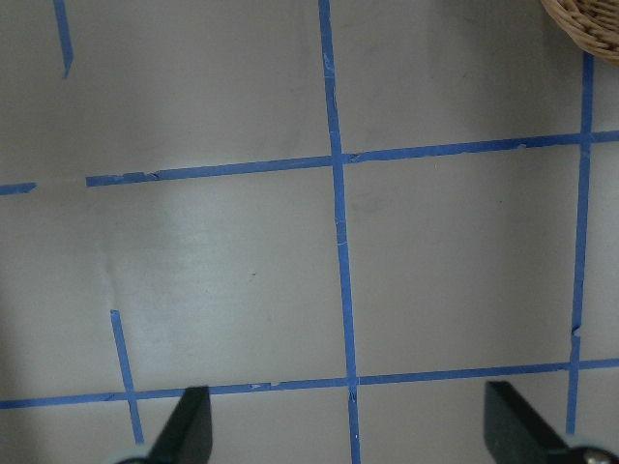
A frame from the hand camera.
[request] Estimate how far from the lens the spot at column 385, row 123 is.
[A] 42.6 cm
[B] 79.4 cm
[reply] A
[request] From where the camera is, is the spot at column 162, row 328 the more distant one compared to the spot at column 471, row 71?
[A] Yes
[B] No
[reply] A
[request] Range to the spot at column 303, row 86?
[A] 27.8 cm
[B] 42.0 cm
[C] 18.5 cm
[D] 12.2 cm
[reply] B
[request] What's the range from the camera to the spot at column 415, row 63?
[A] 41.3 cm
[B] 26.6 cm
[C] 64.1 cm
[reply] A
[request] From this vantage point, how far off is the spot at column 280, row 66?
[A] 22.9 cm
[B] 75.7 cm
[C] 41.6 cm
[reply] C
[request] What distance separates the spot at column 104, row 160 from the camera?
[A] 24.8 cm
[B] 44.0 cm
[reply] B
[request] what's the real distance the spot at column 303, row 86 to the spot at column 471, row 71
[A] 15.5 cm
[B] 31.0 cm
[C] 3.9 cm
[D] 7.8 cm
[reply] A
